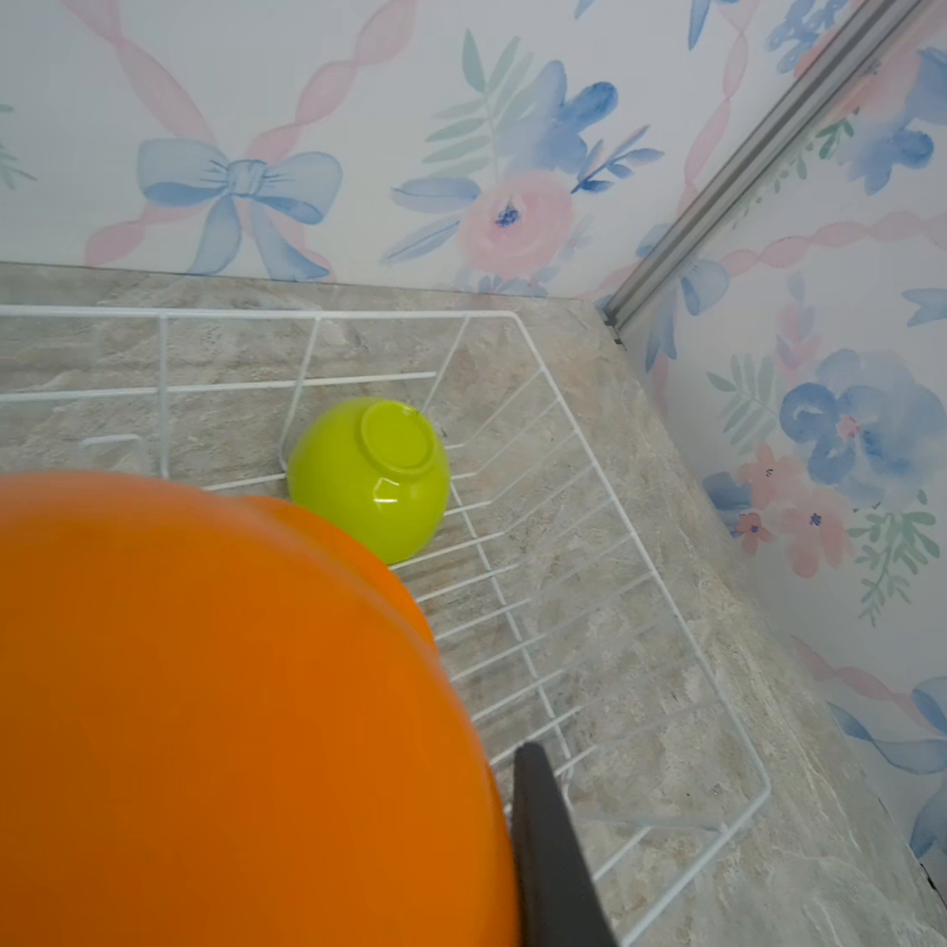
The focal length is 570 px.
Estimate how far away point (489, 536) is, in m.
0.459
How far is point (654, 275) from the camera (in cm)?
72.8
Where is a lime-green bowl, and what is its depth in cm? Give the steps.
Pixel: (369, 470)
Opposite edges: (310, 426), (442, 514)
Size in the image = √((442 − 310)² + (514 − 426)²) = 159 px
True size ≈ 9.9 cm
Depth = focal length × true size / size in the image = 570 × 9.9 / 159 = 35.5 cm
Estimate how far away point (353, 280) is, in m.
0.553
